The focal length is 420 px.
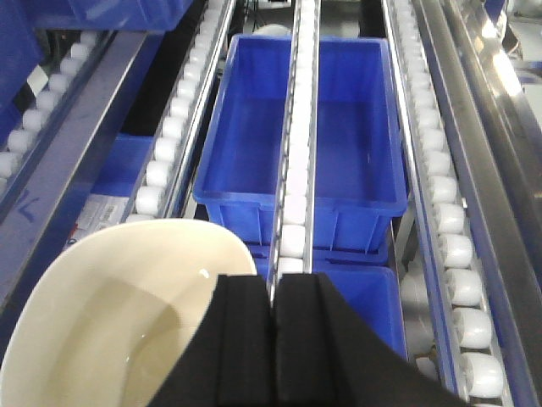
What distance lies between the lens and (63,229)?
0.386 meters

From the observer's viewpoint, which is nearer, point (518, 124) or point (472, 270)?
point (472, 270)

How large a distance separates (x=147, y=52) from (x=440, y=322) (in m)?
0.477

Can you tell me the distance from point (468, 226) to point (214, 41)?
0.415 metres

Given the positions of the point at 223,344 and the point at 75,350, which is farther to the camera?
the point at 75,350

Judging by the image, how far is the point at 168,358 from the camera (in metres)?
0.353

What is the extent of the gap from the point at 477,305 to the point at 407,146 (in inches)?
8.43

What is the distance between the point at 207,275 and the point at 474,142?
33.5 cm

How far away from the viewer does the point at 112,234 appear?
26.6 cm

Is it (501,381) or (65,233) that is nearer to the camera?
(501,381)

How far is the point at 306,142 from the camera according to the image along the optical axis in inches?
17.95

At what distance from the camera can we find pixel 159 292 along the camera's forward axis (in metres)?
0.313

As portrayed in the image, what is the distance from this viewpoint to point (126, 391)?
13.24 inches

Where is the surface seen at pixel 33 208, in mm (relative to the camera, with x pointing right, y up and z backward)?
(-209, -16, -376)

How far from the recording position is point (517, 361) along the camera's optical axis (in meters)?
0.322

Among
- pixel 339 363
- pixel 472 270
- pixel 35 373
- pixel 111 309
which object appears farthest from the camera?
pixel 472 270

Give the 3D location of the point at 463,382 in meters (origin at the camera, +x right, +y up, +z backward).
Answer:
(0.140, -0.139, -0.308)

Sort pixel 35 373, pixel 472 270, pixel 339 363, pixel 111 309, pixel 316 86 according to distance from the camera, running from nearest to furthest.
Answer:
1. pixel 339 363
2. pixel 35 373
3. pixel 111 309
4. pixel 472 270
5. pixel 316 86

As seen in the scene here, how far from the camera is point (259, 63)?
3.107ft

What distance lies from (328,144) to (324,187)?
12.6cm

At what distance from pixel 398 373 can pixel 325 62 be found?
0.938 meters

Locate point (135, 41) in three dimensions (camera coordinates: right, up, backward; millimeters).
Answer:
(-180, 199, -566)

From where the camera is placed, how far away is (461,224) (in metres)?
0.391
